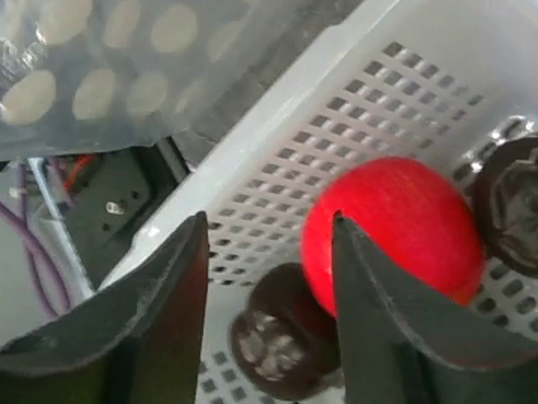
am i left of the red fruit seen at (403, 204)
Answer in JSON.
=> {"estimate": true}
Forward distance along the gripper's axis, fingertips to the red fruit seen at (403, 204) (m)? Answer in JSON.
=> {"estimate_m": 0.055}
